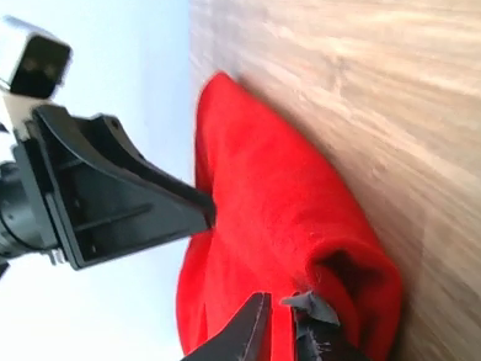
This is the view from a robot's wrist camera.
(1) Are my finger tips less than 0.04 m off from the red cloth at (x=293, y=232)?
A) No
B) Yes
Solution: B
